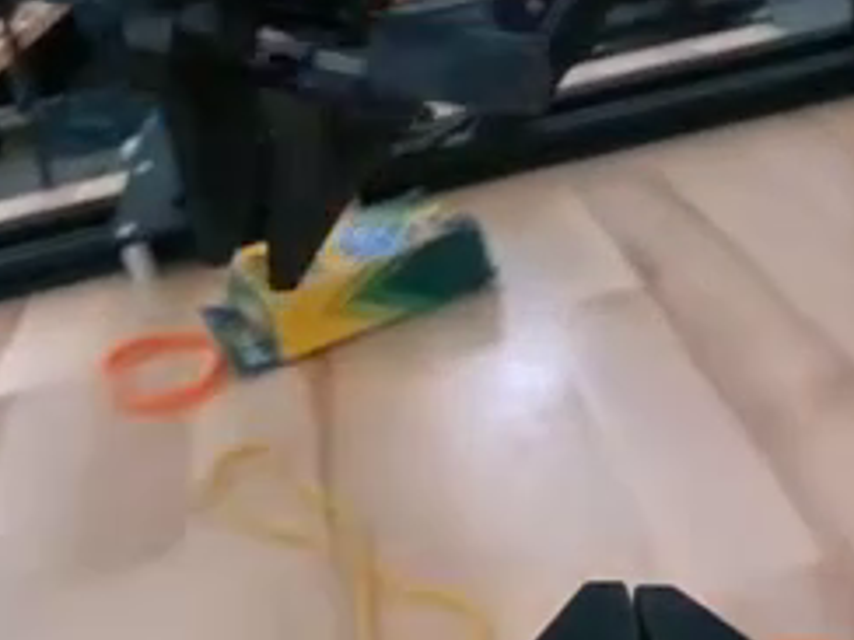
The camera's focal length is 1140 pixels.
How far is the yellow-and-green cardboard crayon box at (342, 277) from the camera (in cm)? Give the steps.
Physical span: about 12.2 cm
Edges: (208, 327), (477, 227)
Apparent span = sqrt((477 - 208)^2 + (327 - 227)^2) = 287 px
Depth = focal length * physical span / apparent span = 1140 * 12.2 / 287 = 48.5 cm
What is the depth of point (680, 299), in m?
0.447
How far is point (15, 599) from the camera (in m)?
0.353
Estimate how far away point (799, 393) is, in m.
0.375
